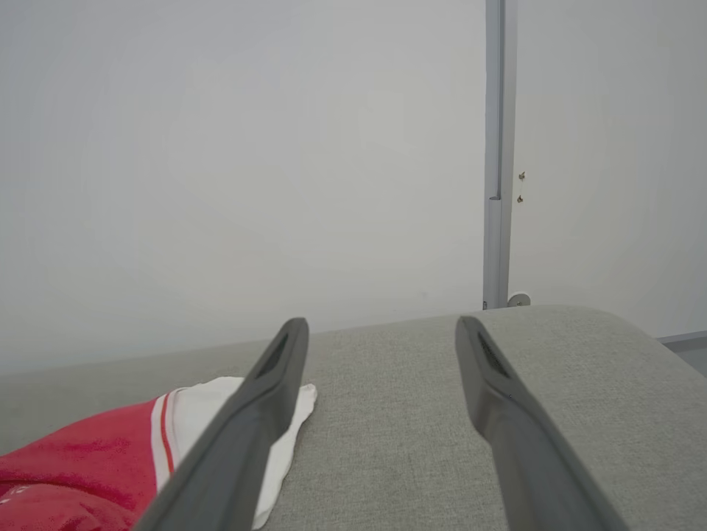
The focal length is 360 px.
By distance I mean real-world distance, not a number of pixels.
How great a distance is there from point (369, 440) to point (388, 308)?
0.339 m

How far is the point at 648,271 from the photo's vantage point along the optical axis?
676 millimetres

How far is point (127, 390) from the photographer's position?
0.396m

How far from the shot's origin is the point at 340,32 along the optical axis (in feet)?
1.528

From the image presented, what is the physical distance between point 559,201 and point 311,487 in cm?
59.3

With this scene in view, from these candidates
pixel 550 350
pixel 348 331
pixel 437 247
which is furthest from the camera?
pixel 437 247

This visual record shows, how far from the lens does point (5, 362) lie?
2.007 feet

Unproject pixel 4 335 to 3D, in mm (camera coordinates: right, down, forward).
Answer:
(-559, 113, 595)

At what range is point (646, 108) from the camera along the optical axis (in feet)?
1.848

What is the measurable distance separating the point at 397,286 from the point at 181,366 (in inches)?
12.99

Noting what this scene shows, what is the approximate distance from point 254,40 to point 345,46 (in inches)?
4.56

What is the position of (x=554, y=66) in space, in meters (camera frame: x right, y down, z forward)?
(0.308, -0.304, 0.536)

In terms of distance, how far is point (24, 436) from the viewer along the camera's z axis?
35.1 cm

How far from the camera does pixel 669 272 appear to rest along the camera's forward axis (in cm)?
67.8

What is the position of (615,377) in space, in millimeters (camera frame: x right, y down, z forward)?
(240, 103, 319)

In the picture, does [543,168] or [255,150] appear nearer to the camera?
[255,150]

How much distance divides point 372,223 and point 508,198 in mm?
245

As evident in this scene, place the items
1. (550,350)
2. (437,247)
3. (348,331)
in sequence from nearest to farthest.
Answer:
(550,350) → (348,331) → (437,247)

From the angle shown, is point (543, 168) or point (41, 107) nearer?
point (41, 107)

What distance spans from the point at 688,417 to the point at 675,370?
0.223 feet

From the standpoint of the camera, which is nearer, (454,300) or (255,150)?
(255,150)

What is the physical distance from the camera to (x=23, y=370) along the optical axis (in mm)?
618

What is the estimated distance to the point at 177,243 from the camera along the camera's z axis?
1.821 feet
